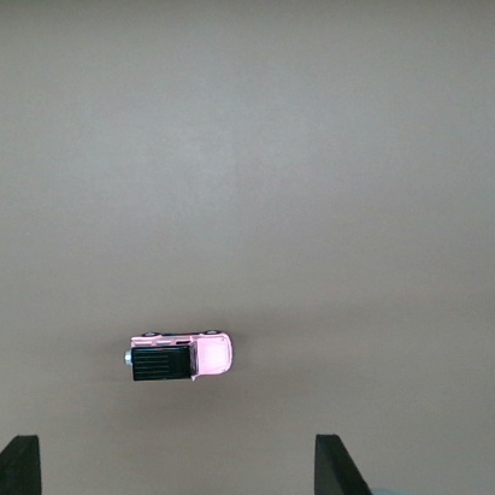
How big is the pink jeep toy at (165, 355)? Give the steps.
Physical size ≈ 12.9 cm
Endpoints: (125, 357), (231, 353)
Apparent size = √((231 − 125)² + (357 − 353)²) = 106 px
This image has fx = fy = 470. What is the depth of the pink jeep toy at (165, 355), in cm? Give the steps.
Distance from the camera = focal length × physical size / apparent size = 470 × 12.9 / 106 = 57.2 cm
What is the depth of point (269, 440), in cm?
62.3
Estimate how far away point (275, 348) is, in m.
0.610
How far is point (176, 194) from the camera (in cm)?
58.8
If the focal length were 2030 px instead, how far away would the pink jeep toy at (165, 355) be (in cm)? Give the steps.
Distance from the camera = focal length × physical size / apparent size = 2030 × 12.9 / 106 = 247.0 cm
